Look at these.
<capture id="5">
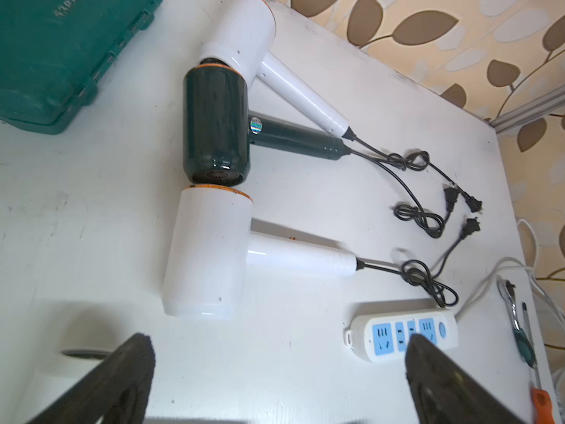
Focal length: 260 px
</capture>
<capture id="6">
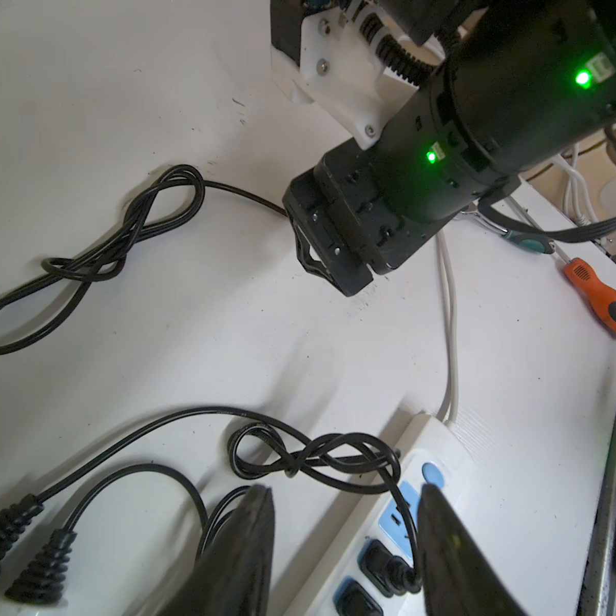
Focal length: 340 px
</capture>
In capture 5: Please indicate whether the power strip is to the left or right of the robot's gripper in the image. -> right
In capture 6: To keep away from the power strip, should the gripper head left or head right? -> left
